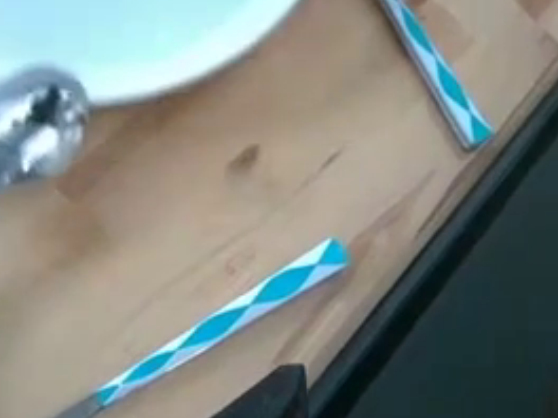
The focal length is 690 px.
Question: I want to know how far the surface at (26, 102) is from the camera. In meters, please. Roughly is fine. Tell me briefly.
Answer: About 0.29 m from the camera.

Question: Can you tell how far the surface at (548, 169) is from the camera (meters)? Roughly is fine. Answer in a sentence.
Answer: The camera is 0.36 m from the surface at (548, 169).

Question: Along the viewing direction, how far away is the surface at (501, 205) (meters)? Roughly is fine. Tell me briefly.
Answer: Estimated at 0.35 m.

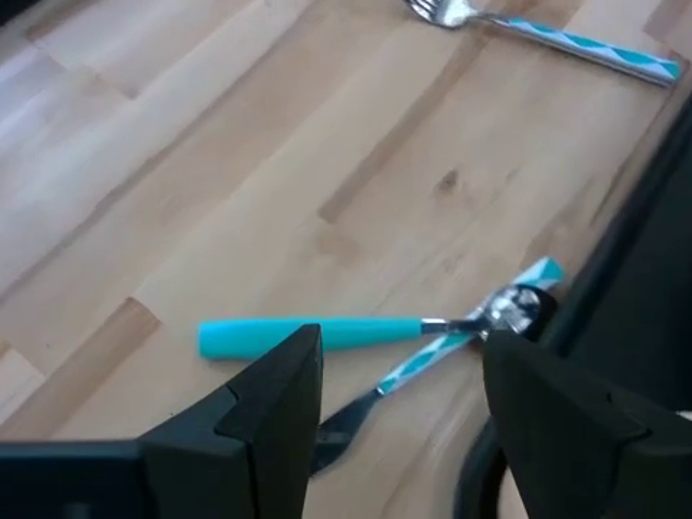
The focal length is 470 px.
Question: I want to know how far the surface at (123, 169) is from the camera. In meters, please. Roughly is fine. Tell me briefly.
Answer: About 0.27 m from the camera.

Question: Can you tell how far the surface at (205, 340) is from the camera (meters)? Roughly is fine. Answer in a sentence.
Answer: The camera is 0.23 m from the surface at (205, 340).

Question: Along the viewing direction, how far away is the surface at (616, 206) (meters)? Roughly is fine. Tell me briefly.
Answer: Estimated at 0.28 m.

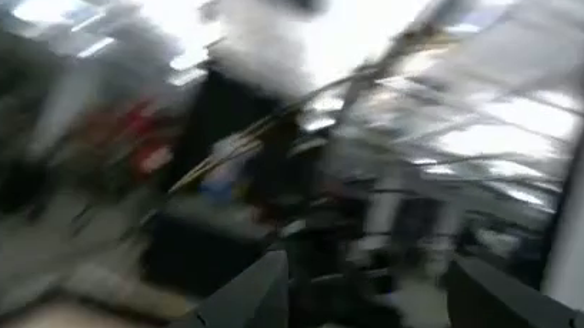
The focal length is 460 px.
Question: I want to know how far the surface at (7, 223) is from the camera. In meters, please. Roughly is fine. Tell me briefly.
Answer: About 3.50 m from the camera.

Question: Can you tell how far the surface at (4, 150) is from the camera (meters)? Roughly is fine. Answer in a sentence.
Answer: The camera is 3.56 m from the surface at (4, 150).

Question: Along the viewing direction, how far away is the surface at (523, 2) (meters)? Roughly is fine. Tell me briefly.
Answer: Estimated at 3.23 m.

